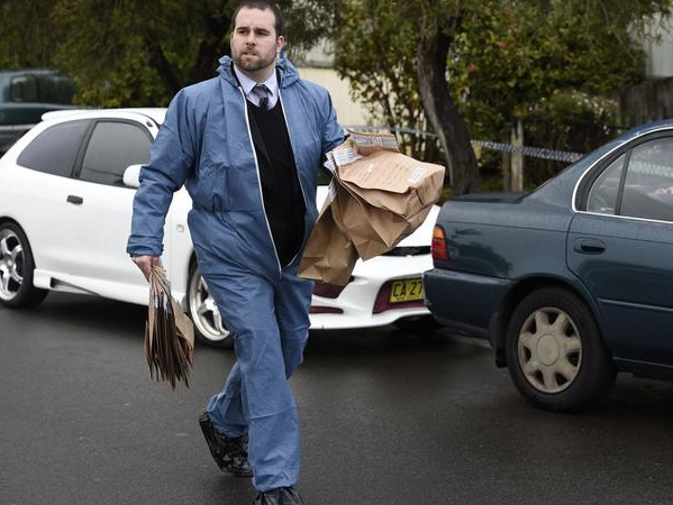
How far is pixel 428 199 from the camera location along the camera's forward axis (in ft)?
18.1

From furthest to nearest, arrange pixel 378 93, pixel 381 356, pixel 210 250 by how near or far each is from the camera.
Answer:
pixel 378 93 > pixel 381 356 > pixel 210 250

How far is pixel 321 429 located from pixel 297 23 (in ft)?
25.0

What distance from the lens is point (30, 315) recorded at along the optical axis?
1050 cm

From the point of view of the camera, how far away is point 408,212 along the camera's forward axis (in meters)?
5.46

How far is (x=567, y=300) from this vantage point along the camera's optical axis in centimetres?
716

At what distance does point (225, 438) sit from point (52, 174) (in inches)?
188

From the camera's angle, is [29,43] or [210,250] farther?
[29,43]

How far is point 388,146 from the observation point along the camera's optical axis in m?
5.69

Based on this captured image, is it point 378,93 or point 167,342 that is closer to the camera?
point 167,342

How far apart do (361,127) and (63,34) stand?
4.36m

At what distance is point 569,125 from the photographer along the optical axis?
15.5 metres

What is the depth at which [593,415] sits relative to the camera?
23.7 feet

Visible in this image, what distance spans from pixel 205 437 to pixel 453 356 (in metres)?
3.08

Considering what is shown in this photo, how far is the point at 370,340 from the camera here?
31.7ft

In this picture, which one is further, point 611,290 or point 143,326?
point 143,326

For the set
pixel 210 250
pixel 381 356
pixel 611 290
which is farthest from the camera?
pixel 381 356

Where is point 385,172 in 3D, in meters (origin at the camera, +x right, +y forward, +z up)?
(0.19, 5.51, 0.30)

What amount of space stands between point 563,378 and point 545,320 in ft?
1.00

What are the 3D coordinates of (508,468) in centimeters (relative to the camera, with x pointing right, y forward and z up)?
(74, 624, -93)

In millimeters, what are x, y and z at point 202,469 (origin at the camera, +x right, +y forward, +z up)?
(-575, 6264, -934)

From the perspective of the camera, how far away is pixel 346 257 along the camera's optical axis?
5.57 meters

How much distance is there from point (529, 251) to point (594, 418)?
89 cm
